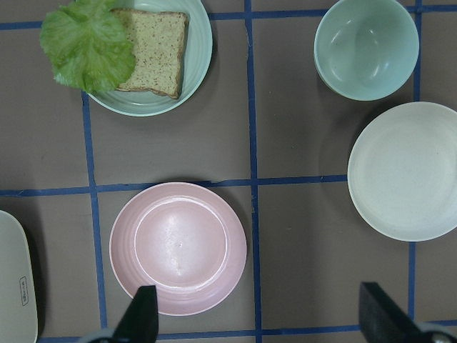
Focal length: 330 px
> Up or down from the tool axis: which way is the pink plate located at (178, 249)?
down
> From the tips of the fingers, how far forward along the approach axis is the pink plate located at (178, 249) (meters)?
0.340
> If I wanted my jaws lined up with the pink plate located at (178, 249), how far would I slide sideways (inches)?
3.8 left
